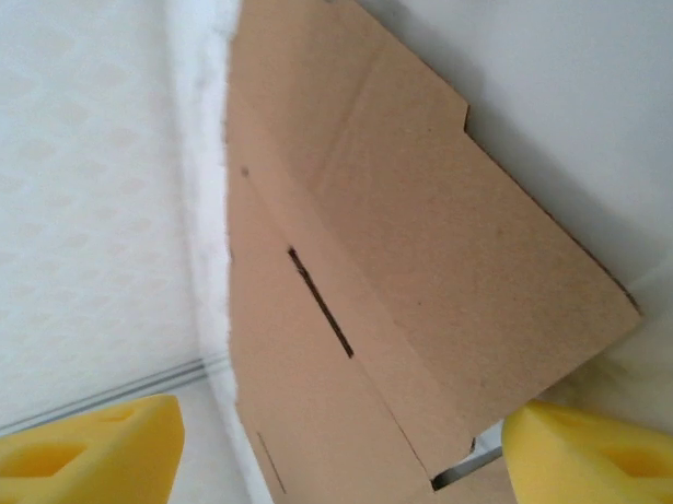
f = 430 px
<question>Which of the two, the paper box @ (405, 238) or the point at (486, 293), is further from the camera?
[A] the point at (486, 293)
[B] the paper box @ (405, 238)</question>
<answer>B</answer>
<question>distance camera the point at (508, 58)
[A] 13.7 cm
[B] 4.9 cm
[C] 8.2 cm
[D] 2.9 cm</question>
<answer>C</answer>
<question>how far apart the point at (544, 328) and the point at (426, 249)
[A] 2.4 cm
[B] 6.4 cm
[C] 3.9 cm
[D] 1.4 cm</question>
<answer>C</answer>
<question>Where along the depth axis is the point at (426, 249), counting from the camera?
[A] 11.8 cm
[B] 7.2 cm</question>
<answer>A</answer>
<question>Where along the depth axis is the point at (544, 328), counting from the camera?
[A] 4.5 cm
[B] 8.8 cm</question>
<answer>B</answer>
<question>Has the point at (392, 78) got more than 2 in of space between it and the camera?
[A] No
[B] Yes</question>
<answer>B</answer>
